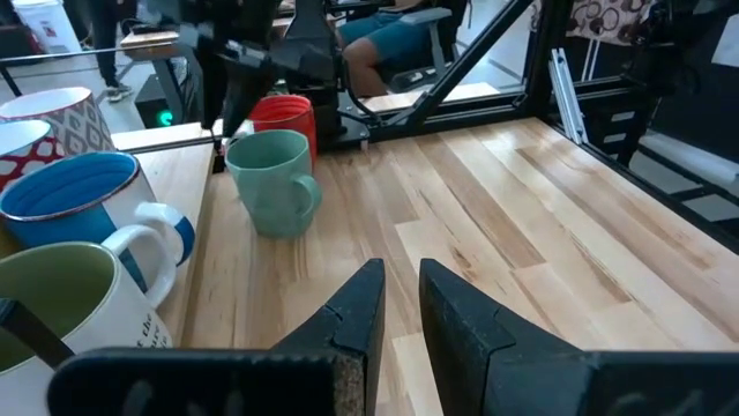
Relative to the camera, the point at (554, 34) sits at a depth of 55.5 centimeters.
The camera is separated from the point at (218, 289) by 36.9 centimeters.
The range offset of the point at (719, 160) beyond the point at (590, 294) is 166.7 centimeters.
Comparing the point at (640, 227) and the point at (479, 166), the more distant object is the point at (479, 166).
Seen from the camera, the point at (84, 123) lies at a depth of 39.1 centimeters.
